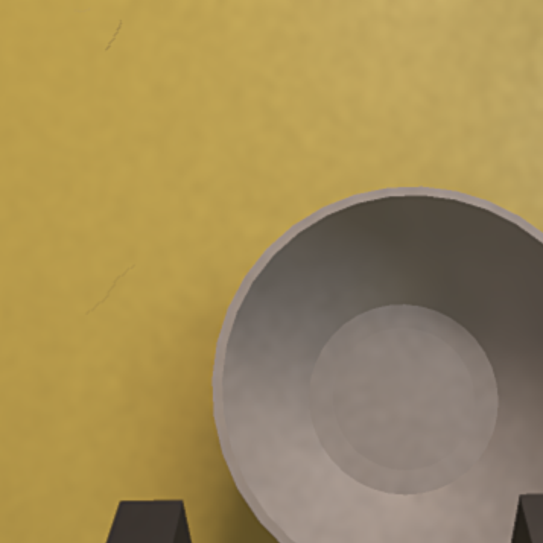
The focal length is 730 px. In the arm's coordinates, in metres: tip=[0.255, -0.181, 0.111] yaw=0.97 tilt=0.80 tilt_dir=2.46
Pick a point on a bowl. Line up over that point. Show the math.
Bowl: at (412, 388)
Where the gripper would land, going straight down: (328, 509)
Error right in the image ≈ 0.032 m
Error up in the image ≈ 0.043 m
Image right, in the arm's axes = (cos(yaw), sin(yaw)) = (cos(0.97), sin(0.97)) = (0.565, 0.825)
Image up, in the arm's axes = (-sin(yaw), cos(yaw)) = (-0.825, 0.565)
Move = error right × image right + error up × image up = 0.032 × (0.565, 0.825) + 0.043 × (-0.825, 0.565) = (-0.017, 0.051) m
Goal = tip + move = (0.255, -0.181) + (-0.017, 0.051) = (0.238, -0.130) m
Distance to move = √((-0.017)² + 0.051²) = 0.054 m
Lined up to begin with (within 0.02 m)? 0.054 ≥ 0.02, so no
